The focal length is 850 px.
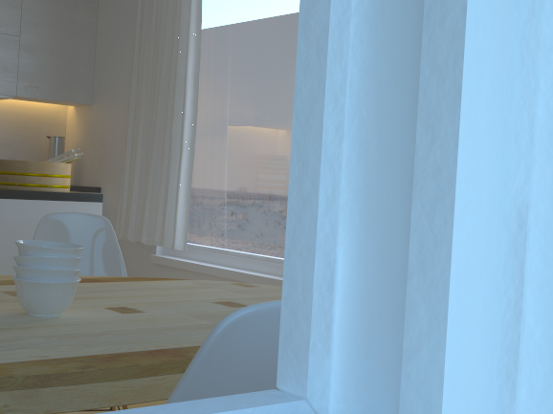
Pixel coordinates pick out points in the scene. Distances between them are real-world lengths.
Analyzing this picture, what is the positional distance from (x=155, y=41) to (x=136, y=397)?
424cm

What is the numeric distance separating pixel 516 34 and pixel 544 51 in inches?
0.4

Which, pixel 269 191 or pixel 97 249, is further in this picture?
pixel 269 191

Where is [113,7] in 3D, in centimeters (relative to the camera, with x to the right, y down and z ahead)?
(-117, -143, 597)

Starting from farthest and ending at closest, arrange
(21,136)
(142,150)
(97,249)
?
(21,136), (142,150), (97,249)

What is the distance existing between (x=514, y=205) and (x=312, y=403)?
0.07m

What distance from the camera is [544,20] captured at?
201 millimetres

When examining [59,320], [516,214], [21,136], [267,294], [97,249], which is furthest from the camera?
[21,136]

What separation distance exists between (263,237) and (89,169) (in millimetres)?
1915

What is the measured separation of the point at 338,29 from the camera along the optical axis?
0.70ft

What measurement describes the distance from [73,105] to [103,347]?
5.00 metres

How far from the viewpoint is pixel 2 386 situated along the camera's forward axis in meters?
1.28

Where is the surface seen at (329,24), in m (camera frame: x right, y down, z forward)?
(0.01, -0.05, 0.21)

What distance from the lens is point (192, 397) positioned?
1.03 m

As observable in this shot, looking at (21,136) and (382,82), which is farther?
(21,136)

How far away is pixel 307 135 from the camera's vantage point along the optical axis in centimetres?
22

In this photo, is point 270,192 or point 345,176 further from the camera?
point 270,192

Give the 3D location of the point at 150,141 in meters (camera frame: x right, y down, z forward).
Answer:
(-0.80, -0.41, 5.35)

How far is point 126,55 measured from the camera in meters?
5.81

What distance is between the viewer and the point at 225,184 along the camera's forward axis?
5.09 meters

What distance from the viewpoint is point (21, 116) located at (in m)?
6.19

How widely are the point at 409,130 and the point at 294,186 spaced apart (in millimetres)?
35

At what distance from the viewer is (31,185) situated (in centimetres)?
385
